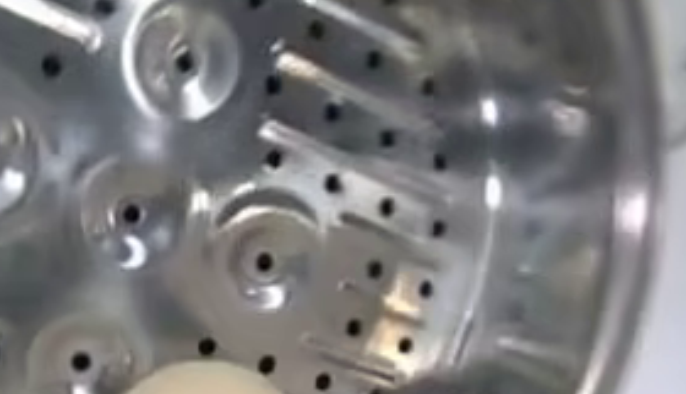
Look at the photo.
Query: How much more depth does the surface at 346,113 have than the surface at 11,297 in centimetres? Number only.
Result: 5.4
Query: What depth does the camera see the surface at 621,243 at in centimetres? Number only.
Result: 27.1
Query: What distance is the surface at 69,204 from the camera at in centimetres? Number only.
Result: 25.0
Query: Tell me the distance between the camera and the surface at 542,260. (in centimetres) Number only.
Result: 29.5
